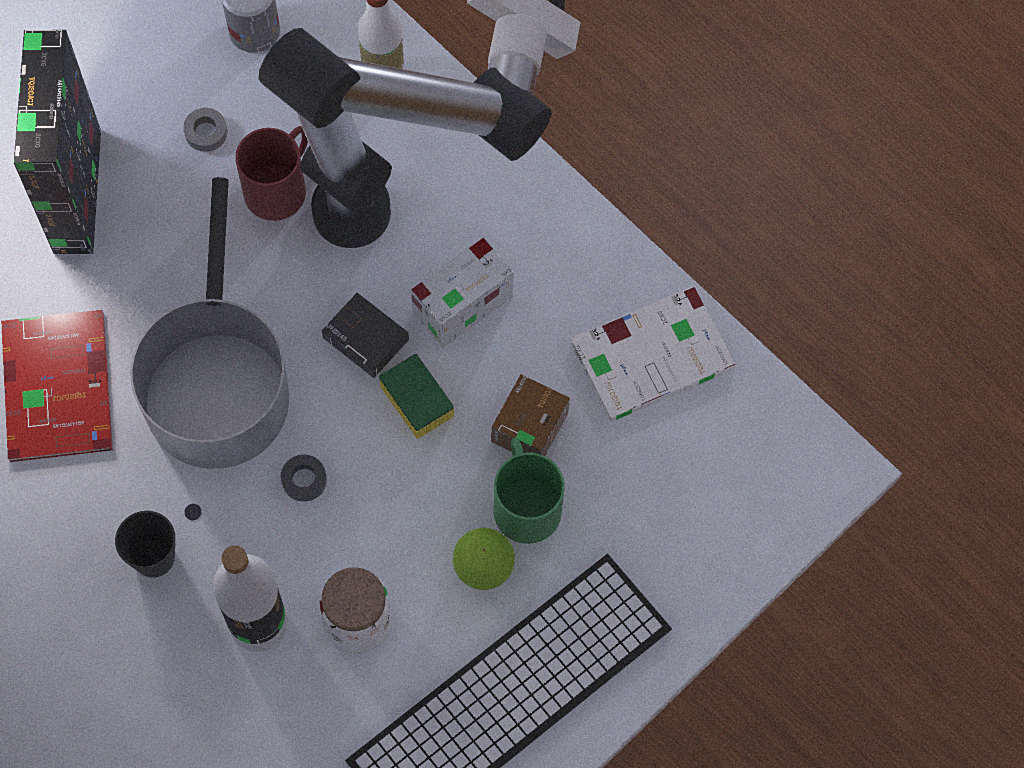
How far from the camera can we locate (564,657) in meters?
2.822

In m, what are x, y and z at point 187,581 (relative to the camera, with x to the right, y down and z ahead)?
(-0.424, 0.258, 2.868)

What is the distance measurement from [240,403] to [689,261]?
1277mm

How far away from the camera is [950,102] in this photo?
13.527ft

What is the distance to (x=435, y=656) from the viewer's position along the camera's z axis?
2.837 meters

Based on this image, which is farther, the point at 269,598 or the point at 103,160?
the point at 103,160

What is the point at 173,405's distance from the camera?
9.681ft

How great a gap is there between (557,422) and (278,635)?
0.459 m

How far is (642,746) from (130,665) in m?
1.137

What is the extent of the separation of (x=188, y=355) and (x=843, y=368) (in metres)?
1.404

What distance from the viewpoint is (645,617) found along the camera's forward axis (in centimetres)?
284.2

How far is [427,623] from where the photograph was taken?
2.852 m

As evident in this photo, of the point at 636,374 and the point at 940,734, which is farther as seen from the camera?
the point at 940,734

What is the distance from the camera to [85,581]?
2.866 metres

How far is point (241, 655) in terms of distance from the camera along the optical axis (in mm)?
2834

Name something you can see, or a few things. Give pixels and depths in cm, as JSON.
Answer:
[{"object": "book", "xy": [56, 386], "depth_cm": 294.9}, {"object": "keyboard", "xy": [524, 678], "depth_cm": 281.1}]

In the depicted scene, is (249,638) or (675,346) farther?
(675,346)

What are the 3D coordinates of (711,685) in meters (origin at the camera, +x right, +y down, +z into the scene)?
(0.338, 0.511, 3.719)
